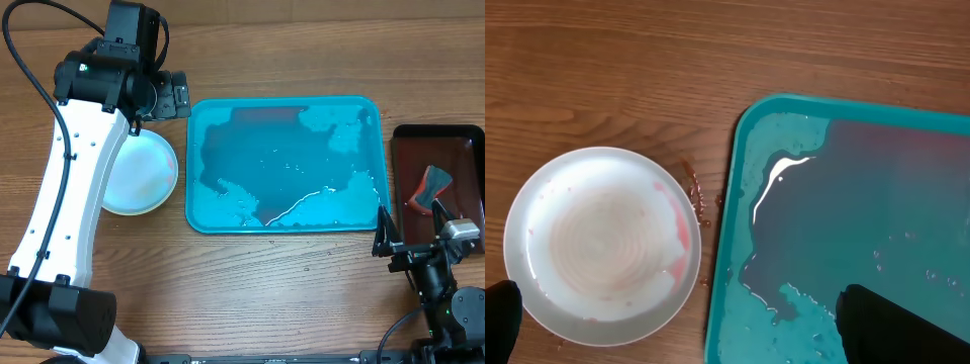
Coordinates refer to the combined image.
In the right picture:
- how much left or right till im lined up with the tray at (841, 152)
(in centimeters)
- right by 16 centimeters
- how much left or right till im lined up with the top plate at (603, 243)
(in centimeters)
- left by 8 centimeters
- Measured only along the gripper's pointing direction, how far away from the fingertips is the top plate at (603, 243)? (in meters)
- about 0.19 meters
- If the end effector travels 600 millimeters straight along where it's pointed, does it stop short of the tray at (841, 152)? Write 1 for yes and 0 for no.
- 0
